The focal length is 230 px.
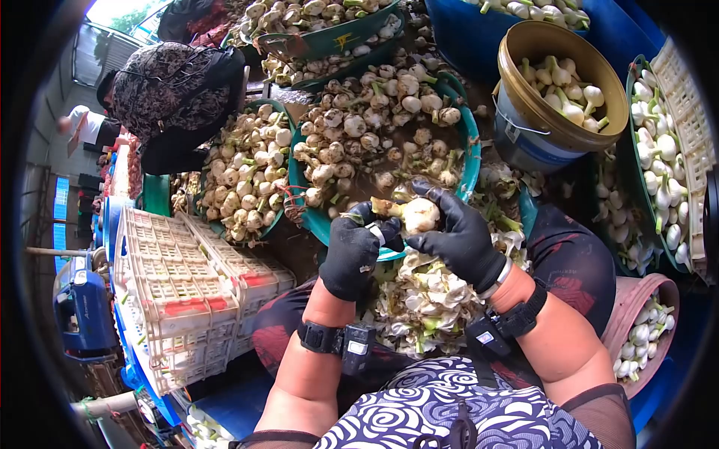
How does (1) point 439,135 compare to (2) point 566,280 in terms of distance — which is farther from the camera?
(1) point 439,135

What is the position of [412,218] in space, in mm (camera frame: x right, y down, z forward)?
(49, -6, 275)

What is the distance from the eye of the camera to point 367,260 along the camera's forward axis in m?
0.26

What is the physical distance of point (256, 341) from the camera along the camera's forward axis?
30.6 cm

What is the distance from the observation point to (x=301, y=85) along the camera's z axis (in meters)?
0.68

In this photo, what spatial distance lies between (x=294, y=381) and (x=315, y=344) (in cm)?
6.3

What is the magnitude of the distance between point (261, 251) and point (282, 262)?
11.3cm

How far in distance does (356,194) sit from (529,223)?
50.7 cm

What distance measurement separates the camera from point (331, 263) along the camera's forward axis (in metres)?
0.27

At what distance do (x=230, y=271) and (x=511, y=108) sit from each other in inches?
33.52

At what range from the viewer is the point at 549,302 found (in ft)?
0.63

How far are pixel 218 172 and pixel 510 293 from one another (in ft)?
2.92

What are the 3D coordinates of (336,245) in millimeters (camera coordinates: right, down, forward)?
(-42, 26, 271)

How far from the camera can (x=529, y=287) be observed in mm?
206

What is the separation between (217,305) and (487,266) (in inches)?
23.50

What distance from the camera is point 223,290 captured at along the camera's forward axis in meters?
0.53

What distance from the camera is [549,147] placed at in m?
0.38

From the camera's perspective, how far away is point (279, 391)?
22.3cm

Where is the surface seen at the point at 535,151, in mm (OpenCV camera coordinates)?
(405, -178, 444)
